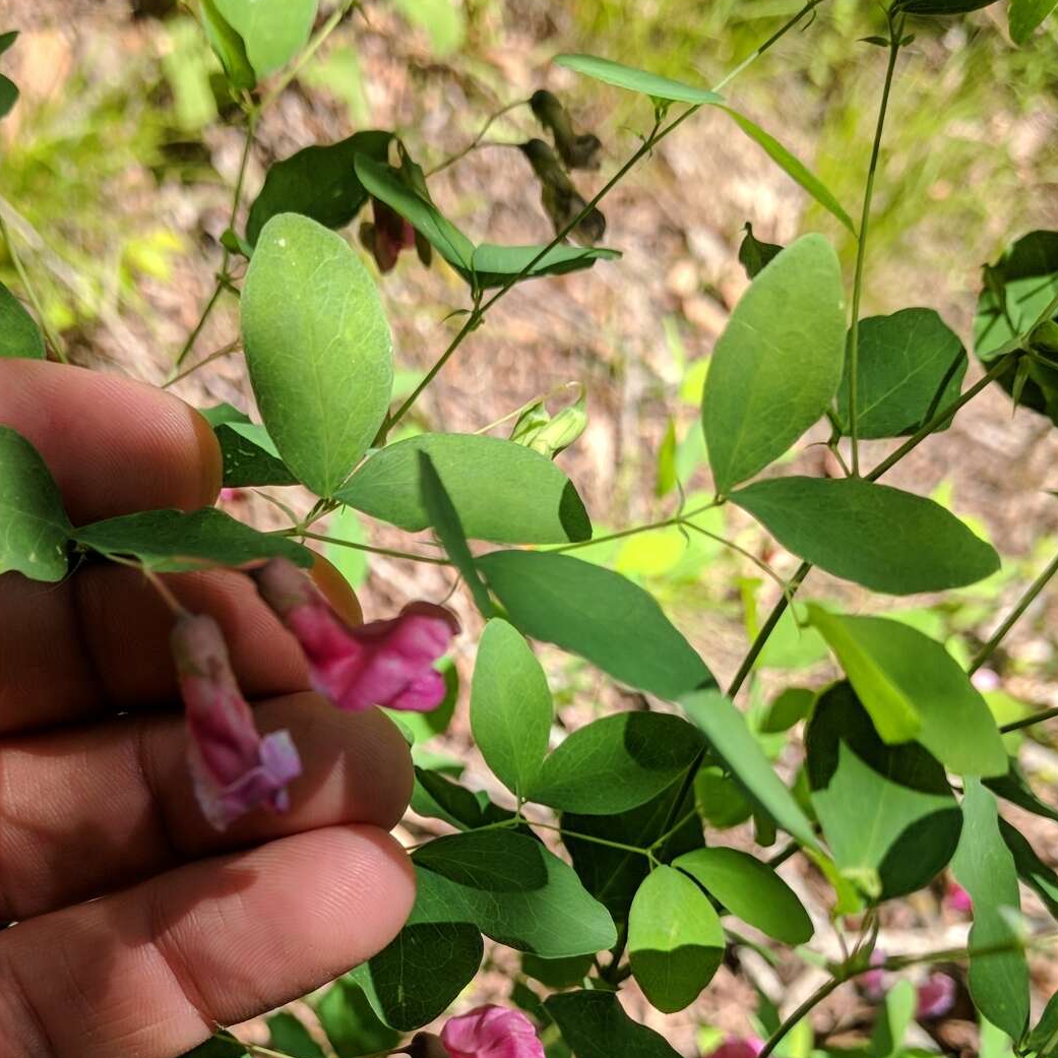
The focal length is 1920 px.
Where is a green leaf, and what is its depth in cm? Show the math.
Pixel: (315, 348)
Edge pixels: (290, 214), (335, 489)
Size in the image = sqrt((335 - 290)**2 + (489 - 214)**2) = 279 px
Physical size ~ 2.8 cm
Depth = focal length * physical size / size in the image = 1920 * 2.8 / 279 = 19.3 cm
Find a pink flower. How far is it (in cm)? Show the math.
Pixel: (226, 731)
Edge pixels: (184, 616), (254, 808)
Size in the image = sqrt((254 - 184)**2 + (808 - 616)**2) = 204 px
Physical size ~ 2.0 cm
Depth = focal length * physical size / size in the image = 1920 * 2.0 / 204 = 18.8 cm
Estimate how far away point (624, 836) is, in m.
0.225
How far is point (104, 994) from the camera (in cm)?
21.8
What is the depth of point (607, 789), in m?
0.211
